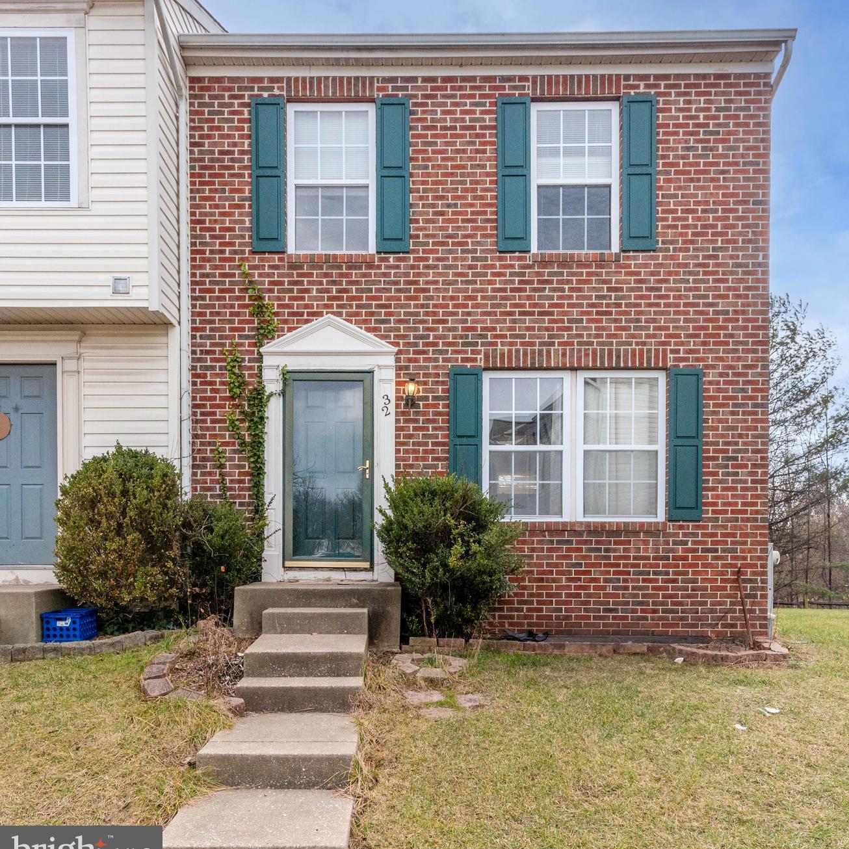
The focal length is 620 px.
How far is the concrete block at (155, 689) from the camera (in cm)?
423.0
